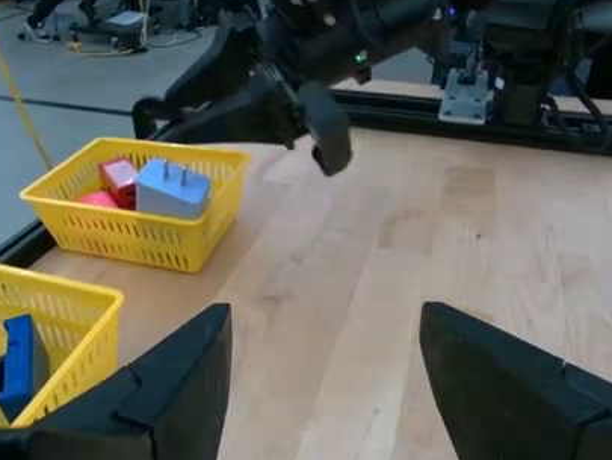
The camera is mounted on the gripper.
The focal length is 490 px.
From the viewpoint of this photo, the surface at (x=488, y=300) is 35 cm away.
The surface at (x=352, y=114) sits 59 cm from the camera.
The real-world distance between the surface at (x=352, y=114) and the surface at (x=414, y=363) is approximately 36 cm.
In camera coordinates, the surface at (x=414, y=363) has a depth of 30 cm.
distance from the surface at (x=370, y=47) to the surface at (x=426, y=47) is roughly 6 cm
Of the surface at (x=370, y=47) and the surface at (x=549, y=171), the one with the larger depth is the surface at (x=549, y=171).
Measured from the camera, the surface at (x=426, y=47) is 37 cm away.
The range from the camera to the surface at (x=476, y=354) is 8 cm.
